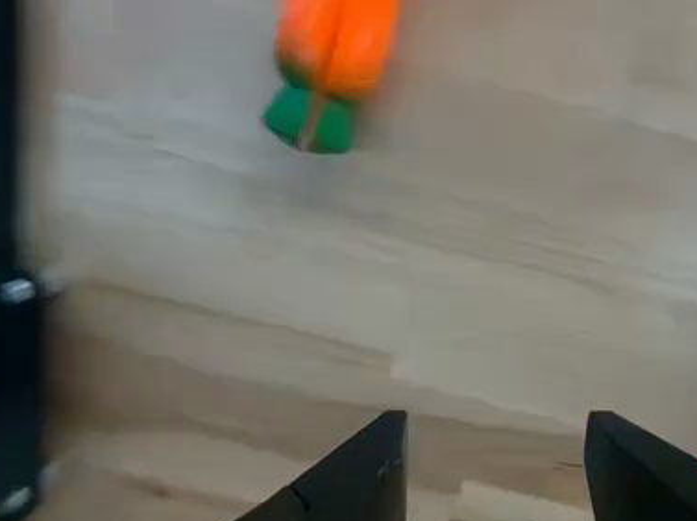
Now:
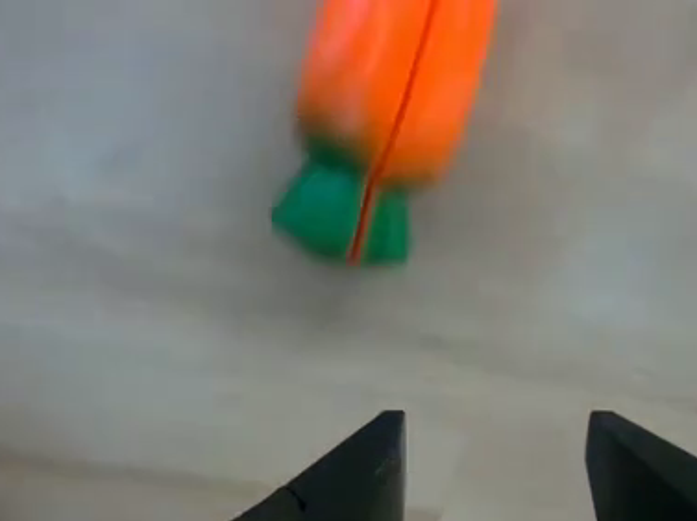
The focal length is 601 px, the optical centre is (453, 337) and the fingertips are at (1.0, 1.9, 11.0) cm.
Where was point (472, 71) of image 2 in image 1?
[387, 18]
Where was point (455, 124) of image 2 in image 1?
[378, 56]
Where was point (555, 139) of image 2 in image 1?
[458, 67]
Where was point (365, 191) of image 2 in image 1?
[312, 104]
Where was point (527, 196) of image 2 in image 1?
[441, 108]
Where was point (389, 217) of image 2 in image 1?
[335, 121]
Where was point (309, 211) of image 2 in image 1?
[283, 118]
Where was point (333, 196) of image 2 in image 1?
[297, 108]
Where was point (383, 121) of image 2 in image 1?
[320, 54]
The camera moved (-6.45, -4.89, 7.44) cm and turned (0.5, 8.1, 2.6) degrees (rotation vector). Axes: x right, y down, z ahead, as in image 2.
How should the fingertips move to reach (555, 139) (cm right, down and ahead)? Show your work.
Match in image 1: (458, 67)
Lens distortion: small
With the camera's turn undone = (458, 67) rotated by (-0.5, -8.1, -2.6) degrees = (360, 73)
Shift in x = 360 - 555 = -195 px
Pixels from centre = 360 - 453 = -93 px
Depth = (focal length × move right - pixels from centre × move ahead) / shift = (601 × (-6.45) - (-93) × 7.44) / (-195) = (-3876.45 - (-691.92)) / (-195) = -3184.53 / (-195) = 16.3 cm
Right of the camera = (x - centre x) × depth / focal length = (555 - 453) × 16.3 / 601 = 2.8 cm
Down from the camera = (y - centre y) × depth / focal length = (139 - 337) × 16.3 / 601 = -5.4 cm
Offset = (right, down, depth) - fingertips = (2.8, -5.4, 16.3) - (1.0, 1.9, 11.0) = (1.8, -7.3, 5.3) cm
Between the fingers? no
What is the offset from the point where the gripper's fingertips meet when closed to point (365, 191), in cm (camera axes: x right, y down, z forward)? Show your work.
Match in image 1: (312, 104)
Lens distortion: small
With the camera's turn undone = (312, 104) rotated by (-0.5, -8.1, -2.6) degrees = (208, 108)
Shift in x = 208 - 365 = -157 px
Pixels from centre = 208 - 453 = -245 px
Depth = (focal length × move right - pixels from centre × move ahead) / shift = (601 × (-6.45) - (-245) × 7.44) / (-157) = (-3876.45 - (-1822.8)) / (-157) = -2053.65 / (-157) = 13.1 cm
Right of the camera = (x - centre x) × depth / focal length = (365 - 453) × 13.1 / 601 = -1.9 cm
Down from the camera = (y - centre y) × depth / focal length = (191 - 337) × 13.1 / 601 = -3.2 cm
Offset = (right, down, depth) - fingertips = (-1.9, -3.2, 13.1) - (1.0, 1.9, 11.0) = (-2.9, -5.1, 2.1) cm
Between the fingers? no
